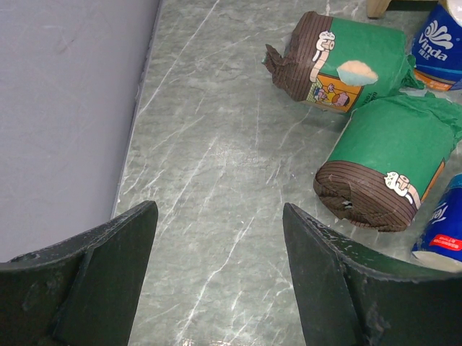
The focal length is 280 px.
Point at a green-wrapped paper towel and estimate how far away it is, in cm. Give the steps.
Location: (390, 154)
Edges: (350, 220), (425, 96)
Span in pixels = √((425 - 350)² + (220 - 96)²) = 145 px
Actual span ≈ 16.0 cm
Distance = focal length × actual span / span in pixels = 280 × 16.0 / 145 = 30.9 cm
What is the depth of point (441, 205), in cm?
32.2
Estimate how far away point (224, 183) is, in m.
0.40
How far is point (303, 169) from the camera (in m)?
0.40
